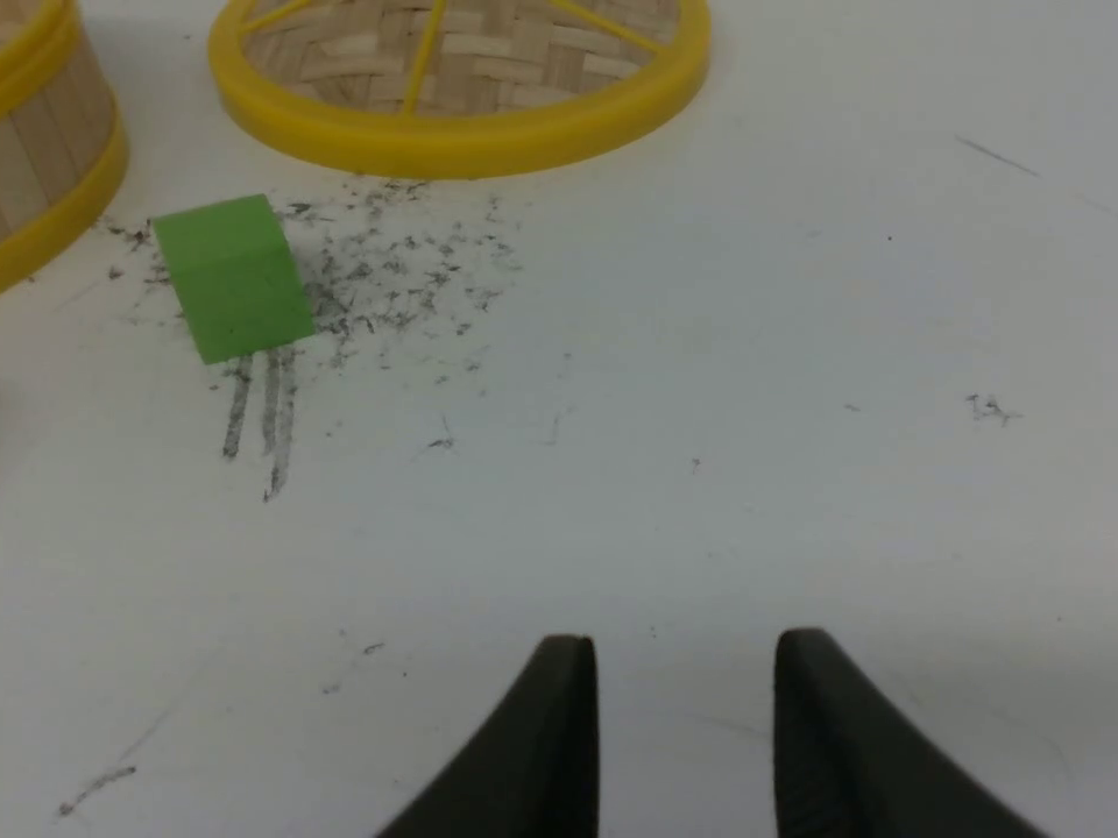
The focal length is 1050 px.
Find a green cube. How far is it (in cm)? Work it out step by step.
Position in the image: (227, 254)
Opposite edges: (210, 205), (258, 349)
Apparent size = √((258 − 210)² + (349 − 205)²) = 152 px
Real size ≈ 4.6 cm
Distance from the camera = focal length × real size / apparent size = 1050 × 4.6 / 152 = 31.8 cm
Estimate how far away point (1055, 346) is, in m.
0.326
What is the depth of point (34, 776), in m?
0.226
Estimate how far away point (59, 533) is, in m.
0.276
